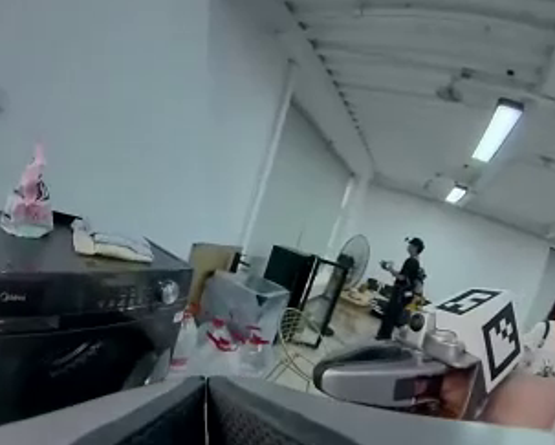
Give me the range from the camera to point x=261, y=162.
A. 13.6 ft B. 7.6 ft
B
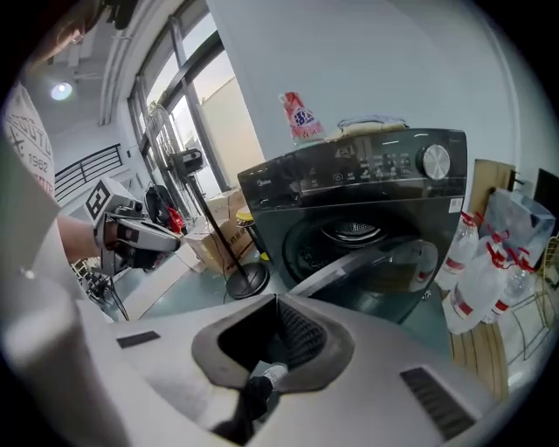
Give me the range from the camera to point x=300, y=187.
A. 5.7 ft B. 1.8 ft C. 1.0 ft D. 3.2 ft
C
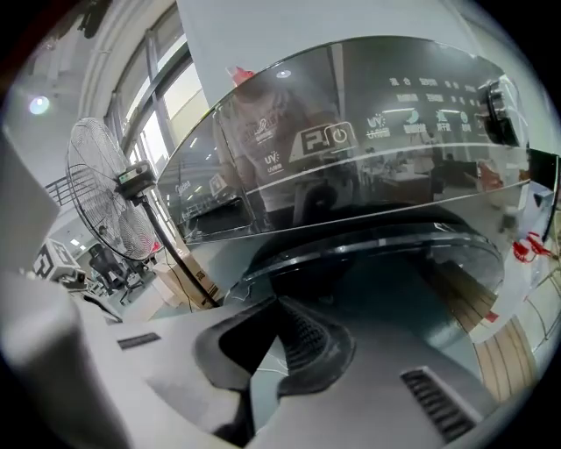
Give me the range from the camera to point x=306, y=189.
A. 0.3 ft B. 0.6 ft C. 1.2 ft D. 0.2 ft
A
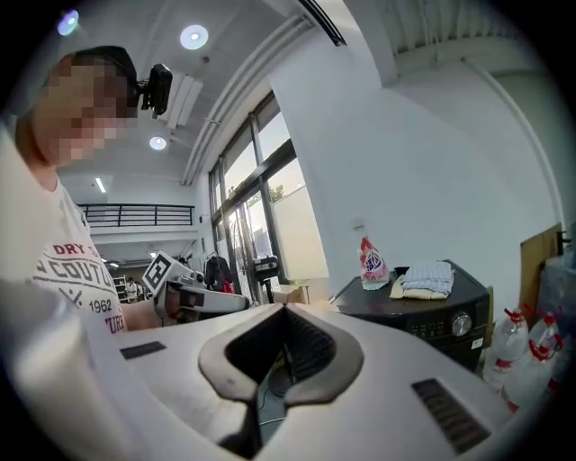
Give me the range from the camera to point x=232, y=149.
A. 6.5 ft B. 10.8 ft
B
